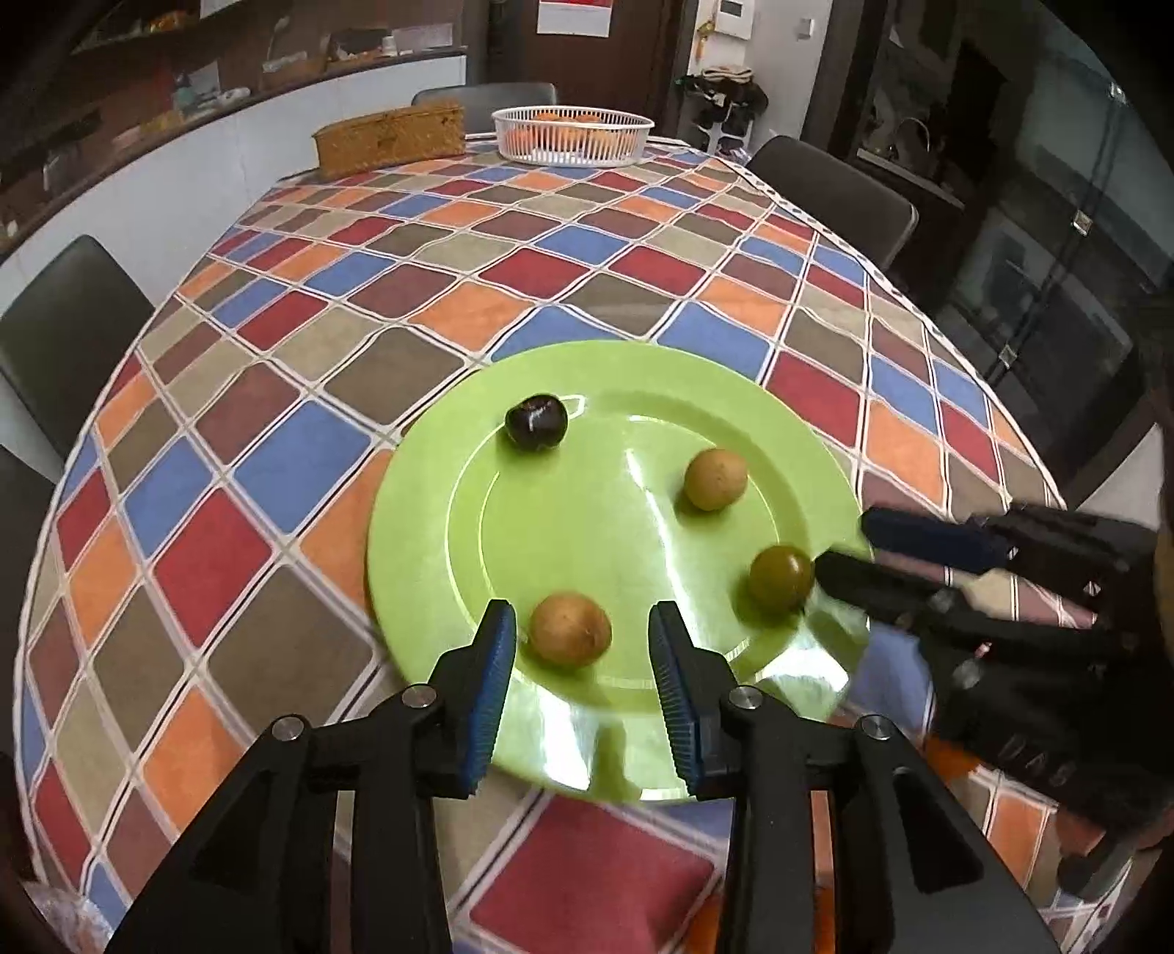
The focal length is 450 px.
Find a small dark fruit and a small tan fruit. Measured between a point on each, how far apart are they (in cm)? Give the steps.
Small dark fruit: pixel (536, 425), depth ≈ 19.5 cm
Small tan fruit: pixel (715, 478), depth ≈ 18.6 cm
Difference across the image ≈ 8.0 cm
Depth difference = 19.5 - 18.6 = 0.9 cm
Straight-line distance = √(difference across the image² + depth difference²) = √(8.0² + 0.9²) = 8.1 cm
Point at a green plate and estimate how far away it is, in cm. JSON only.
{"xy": [475, 518], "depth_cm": 18.6}
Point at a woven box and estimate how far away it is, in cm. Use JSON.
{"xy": [393, 137], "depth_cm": 50.3}
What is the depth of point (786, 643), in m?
0.160
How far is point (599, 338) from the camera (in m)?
0.274
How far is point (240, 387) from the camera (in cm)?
23.5
